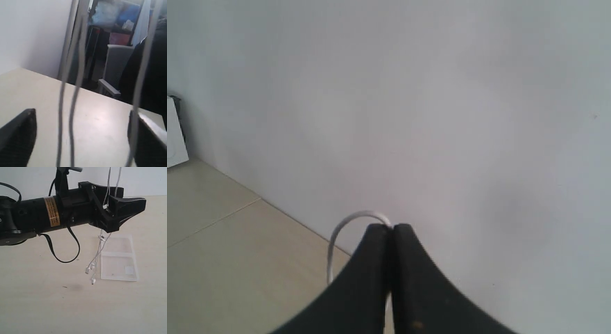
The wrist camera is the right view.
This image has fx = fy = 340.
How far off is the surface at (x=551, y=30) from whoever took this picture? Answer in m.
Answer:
0.431 m.
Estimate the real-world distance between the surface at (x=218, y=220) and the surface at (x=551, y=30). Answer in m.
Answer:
approx 1.007 m
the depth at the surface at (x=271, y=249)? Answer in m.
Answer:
Maybe 0.944 m.
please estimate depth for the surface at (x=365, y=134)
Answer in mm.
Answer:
The surface at (x=365, y=134) sits about 719 mm away.
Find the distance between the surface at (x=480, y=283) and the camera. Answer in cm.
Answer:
About 67.3 cm.
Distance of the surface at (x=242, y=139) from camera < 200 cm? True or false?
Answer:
true
